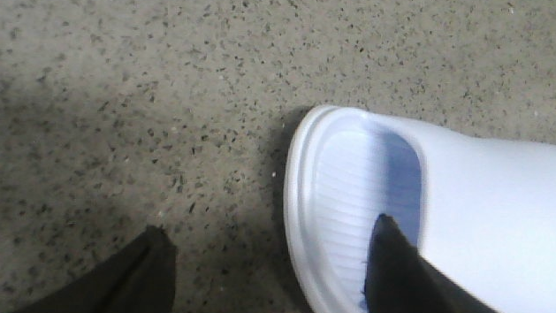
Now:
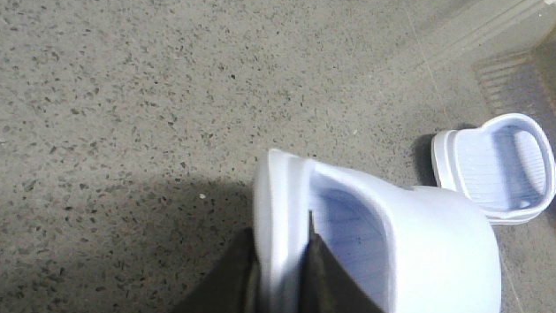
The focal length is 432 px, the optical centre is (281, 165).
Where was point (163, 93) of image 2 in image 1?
[488, 127]
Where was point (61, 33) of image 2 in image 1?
[427, 69]
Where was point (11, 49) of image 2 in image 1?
[399, 83]
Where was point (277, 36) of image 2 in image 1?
out of view
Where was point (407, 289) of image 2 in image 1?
out of view
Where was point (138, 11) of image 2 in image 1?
[476, 49]
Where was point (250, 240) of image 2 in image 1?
on the gripper
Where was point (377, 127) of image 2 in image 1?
out of view
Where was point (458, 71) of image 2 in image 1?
out of view
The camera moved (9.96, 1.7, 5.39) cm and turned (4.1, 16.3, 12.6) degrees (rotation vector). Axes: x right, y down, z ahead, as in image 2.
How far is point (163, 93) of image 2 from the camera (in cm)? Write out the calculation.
Same point in image 1: (488, 127)
Lens distortion: small
Corrected for the turn = (488, 127) rotated by (-4.1, -16.3, -12.6) degrees = (343, 132)
Parallax in x = 343 - 163 = 180 px
Pixels from centre = 343 - 281 = 62 px
Depth = (focal length * move right - pixels from centre * move ahead) / parallax = (432 * 9.96 - 62 * 5.39) / 180 = (4302.72 - 334.18) / 180 = 3968.54 / 180 = 22.0 cm
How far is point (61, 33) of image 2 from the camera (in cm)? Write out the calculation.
Same point in image 1: (427, 69)
Lens distortion: small
Corrected for the turn = (427, 69) rotated by (-4.1, -16.3, -12.6) degrees = (279, 90)
Parallax in x = 279 - 61 = 218 px
Pixels from centre = 279 - 281 = -2 px
Depth = (focal length * move right - pixels from centre * move ahead) / parallax = (432 * 9.96 - (-2) * 5.39) / 218 = (4302.72 - (-10.78)) / 218 = 4313.5 / 218 = 19.8 cm
